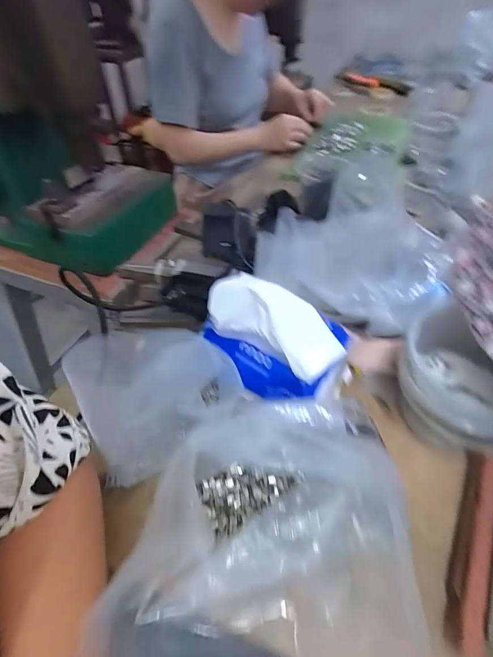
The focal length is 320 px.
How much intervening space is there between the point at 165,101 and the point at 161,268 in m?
0.783

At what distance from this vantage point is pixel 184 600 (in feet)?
0.628

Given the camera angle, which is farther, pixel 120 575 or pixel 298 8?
pixel 298 8

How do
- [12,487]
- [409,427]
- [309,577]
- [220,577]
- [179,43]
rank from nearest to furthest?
[12,487] → [220,577] → [309,577] → [409,427] → [179,43]

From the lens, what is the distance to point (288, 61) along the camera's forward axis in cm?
119.3

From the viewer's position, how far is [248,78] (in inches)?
32.66

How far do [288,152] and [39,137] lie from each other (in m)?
0.584

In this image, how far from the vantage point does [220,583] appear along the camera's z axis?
7.90 inches

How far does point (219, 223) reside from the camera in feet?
1.501

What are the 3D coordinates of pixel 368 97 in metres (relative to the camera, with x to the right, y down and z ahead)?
(0.455, -0.863, 1.183)

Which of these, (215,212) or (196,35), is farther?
(196,35)

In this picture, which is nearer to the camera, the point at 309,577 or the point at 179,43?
the point at 309,577

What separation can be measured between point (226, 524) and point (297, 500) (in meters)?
0.061

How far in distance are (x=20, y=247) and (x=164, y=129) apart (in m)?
0.501

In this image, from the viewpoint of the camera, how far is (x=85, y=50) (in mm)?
500

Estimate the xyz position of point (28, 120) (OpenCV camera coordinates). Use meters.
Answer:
(-0.295, -0.282, 0.429)

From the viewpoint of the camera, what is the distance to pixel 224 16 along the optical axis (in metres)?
0.699

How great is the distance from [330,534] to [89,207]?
0.556 metres

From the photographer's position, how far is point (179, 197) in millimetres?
1037

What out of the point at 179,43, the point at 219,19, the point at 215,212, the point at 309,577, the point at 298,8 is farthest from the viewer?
the point at 298,8

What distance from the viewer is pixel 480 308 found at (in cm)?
25.9

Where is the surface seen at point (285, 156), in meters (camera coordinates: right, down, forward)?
(0.103, -0.458, 0.841)

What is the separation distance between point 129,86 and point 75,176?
207.9cm
